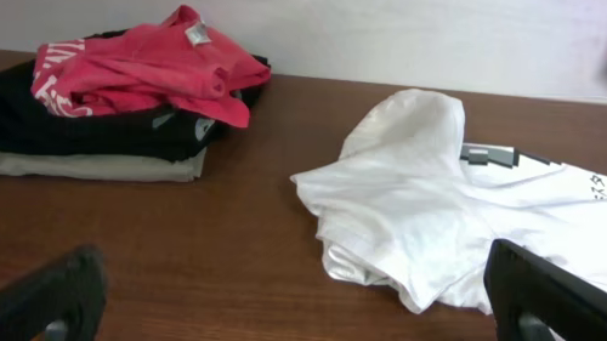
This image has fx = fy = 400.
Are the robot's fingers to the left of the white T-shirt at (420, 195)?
yes

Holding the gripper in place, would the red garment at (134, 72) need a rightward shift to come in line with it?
yes

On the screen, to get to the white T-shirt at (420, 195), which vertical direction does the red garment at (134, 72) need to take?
down

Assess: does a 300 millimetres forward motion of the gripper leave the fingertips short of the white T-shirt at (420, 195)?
no

